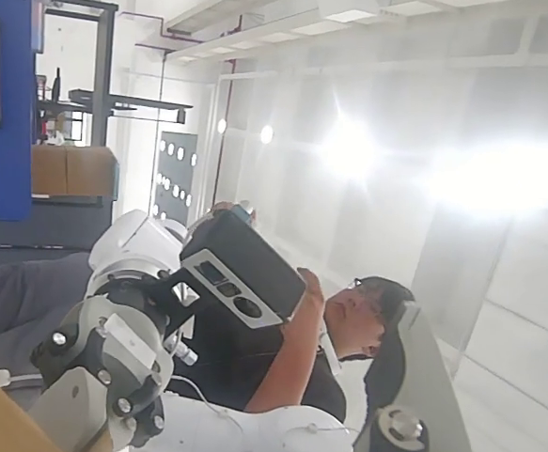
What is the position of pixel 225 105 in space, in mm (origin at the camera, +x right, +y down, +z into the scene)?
(-849, -2063, 8054)

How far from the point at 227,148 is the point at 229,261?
25.652 ft

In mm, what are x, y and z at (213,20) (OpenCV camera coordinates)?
(-970, -3284, 7549)

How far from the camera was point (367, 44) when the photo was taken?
6372 millimetres

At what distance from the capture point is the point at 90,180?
78.3cm

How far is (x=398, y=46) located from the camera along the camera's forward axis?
6088mm

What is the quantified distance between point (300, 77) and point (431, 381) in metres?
7.282

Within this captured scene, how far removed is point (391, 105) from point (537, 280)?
2582 mm

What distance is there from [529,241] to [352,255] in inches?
75.27

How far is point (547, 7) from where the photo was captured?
4898 mm

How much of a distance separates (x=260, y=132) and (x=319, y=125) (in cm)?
113.3

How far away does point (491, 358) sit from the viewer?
4581mm

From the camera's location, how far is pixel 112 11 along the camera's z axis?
172.8cm

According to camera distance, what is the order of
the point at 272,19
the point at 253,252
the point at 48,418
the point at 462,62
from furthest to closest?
the point at 272,19
the point at 462,62
the point at 253,252
the point at 48,418

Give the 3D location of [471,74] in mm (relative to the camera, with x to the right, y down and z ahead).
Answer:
(2014, -1554, 5393)

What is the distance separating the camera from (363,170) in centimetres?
614.7

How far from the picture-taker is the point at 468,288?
16.755ft

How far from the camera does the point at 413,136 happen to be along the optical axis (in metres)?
5.784

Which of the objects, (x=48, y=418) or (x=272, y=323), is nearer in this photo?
(x=48, y=418)

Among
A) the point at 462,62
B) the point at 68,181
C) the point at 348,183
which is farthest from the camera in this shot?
the point at 348,183

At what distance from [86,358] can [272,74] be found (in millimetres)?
7589

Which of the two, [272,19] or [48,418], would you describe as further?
[272,19]

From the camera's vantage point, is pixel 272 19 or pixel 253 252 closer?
pixel 253 252
